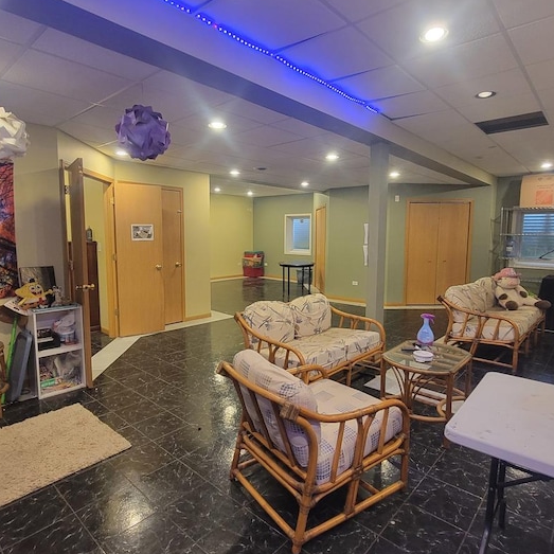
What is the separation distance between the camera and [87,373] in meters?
3.67

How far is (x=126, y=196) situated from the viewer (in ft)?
17.2

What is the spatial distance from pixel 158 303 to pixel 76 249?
2114 mm

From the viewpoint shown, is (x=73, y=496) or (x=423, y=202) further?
(x=423, y=202)

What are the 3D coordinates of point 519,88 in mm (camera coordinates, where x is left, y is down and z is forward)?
(-1846, -1437, 2896)

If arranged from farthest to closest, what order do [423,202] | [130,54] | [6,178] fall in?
[423,202]
[6,178]
[130,54]

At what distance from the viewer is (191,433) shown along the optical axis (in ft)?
9.38

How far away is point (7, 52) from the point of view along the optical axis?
218cm

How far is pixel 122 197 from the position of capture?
520cm

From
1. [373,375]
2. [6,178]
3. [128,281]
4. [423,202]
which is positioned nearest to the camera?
[6,178]

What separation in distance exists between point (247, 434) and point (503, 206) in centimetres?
710

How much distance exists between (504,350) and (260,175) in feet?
14.8

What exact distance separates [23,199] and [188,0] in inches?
101

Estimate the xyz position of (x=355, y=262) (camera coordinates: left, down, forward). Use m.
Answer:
(-1.68, -0.32, 8.22)

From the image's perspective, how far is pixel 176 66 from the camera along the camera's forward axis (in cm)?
207

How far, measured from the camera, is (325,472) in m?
1.81

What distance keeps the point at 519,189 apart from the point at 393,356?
5877 millimetres

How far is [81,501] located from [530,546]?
2307mm

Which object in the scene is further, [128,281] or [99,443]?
[128,281]

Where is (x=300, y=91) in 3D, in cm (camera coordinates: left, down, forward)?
(-16, -130, 267)

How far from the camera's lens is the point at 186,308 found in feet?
20.8

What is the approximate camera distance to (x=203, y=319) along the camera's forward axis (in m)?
6.51
